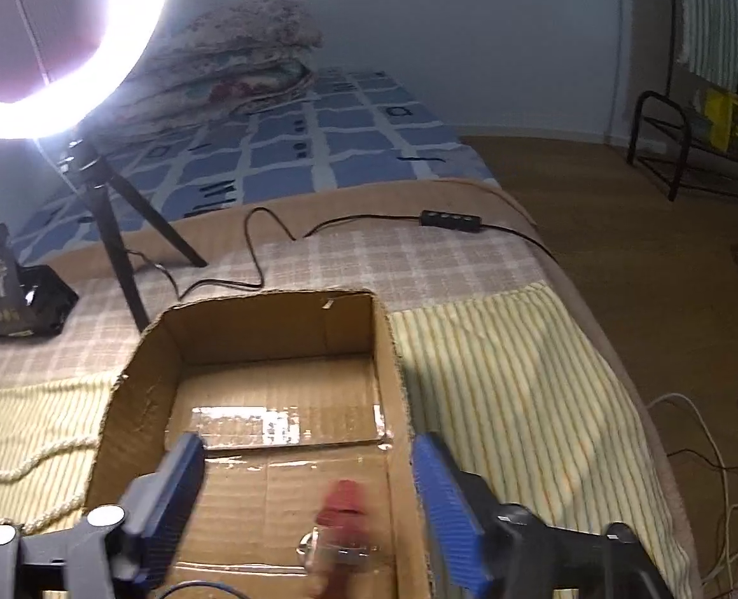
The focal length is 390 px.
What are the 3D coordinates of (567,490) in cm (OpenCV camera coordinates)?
(13.1, 11.5, 20.4)

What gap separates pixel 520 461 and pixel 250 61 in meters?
1.011

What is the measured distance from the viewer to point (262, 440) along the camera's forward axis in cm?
23.8

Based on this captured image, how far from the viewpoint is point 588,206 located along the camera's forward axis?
114.2 cm

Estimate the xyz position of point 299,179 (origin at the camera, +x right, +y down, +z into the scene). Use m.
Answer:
(-0.101, -0.187, 0.578)

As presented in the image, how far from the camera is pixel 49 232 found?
1.894 ft

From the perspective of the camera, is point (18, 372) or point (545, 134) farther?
point (545, 134)

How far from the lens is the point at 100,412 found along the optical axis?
25.9cm

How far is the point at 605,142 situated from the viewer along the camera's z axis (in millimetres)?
1597

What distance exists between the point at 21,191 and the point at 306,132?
72.1 centimetres

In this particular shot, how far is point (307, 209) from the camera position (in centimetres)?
47.3

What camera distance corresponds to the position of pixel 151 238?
1.514 ft

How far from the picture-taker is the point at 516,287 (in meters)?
0.345

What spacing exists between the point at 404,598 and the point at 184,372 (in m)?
0.228

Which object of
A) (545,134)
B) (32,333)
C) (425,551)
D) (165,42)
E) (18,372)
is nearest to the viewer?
(425,551)

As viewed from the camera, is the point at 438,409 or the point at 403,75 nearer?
the point at 438,409

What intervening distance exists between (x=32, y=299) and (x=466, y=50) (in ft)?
5.276

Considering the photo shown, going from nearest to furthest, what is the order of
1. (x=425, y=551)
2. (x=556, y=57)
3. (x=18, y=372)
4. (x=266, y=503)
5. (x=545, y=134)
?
(x=425, y=551) → (x=266, y=503) → (x=18, y=372) → (x=556, y=57) → (x=545, y=134)

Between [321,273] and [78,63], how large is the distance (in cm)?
29.7

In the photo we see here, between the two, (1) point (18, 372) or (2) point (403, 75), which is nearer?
(1) point (18, 372)

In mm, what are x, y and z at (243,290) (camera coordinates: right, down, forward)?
(-121, -9, 367)

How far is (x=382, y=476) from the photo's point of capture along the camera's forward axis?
0.221m

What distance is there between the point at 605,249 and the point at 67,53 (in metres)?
1.198
